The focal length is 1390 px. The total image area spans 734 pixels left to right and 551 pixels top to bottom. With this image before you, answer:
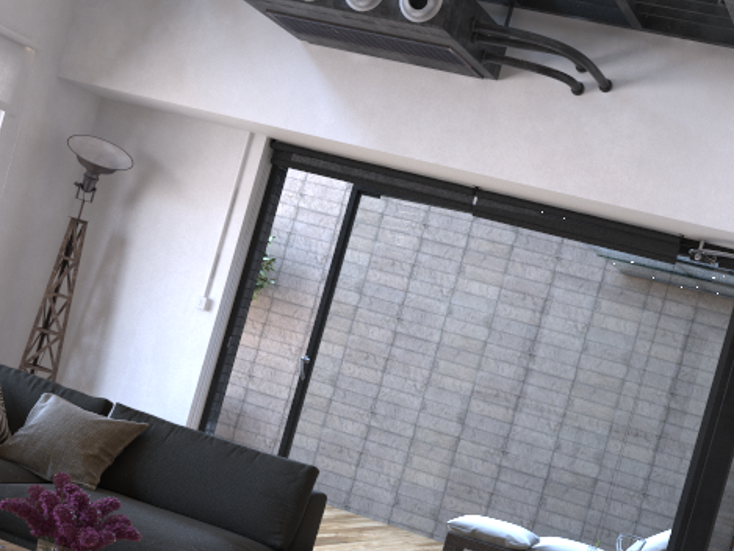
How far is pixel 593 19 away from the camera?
593 centimetres

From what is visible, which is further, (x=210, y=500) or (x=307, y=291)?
(x=307, y=291)

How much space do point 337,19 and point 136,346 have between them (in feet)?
7.04

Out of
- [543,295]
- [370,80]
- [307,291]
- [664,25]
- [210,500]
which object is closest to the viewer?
[210,500]

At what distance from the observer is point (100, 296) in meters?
7.19

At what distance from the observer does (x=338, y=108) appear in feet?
20.9

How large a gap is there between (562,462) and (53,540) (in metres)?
3.20

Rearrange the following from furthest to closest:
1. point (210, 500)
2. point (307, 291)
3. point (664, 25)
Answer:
point (307, 291)
point (664, 25)
point (210, 500)

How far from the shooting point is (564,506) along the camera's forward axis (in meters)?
6.48

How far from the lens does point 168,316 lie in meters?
7.03

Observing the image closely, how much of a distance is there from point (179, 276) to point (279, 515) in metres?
2.00

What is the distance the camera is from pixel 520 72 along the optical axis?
6075 millimetres

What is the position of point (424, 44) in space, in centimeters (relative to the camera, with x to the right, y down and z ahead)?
(24, -95, 577)

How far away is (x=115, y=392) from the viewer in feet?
23.2

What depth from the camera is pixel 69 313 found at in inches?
285

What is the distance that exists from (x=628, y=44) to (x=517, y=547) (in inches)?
95.4

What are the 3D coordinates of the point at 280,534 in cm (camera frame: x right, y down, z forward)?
(-33, 100, 534)

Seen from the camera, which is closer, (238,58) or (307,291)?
(238,58)

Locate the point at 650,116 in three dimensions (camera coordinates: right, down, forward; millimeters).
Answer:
(1196, -671, 5825)

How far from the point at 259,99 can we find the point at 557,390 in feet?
6.47

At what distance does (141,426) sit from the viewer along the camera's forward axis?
18.5 feet

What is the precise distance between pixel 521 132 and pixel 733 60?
94cm

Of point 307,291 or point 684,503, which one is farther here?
point 307,291
